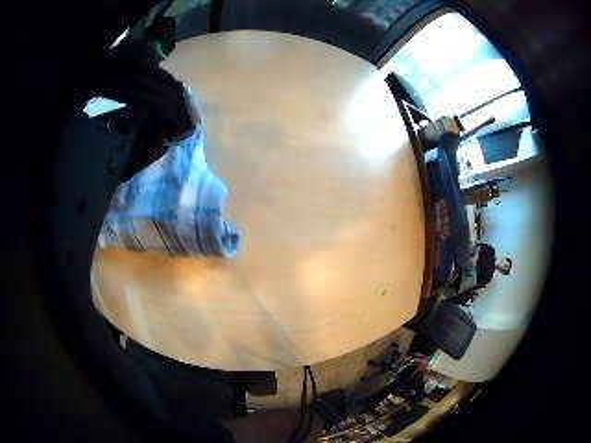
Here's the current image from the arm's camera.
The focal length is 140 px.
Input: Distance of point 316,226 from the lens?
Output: It's about 0.177 m away.
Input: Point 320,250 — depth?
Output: 0.174 m from the camera.
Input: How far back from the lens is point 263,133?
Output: Estimated at 0.172 m.
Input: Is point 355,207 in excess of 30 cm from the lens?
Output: no
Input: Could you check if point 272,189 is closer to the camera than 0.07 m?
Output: no
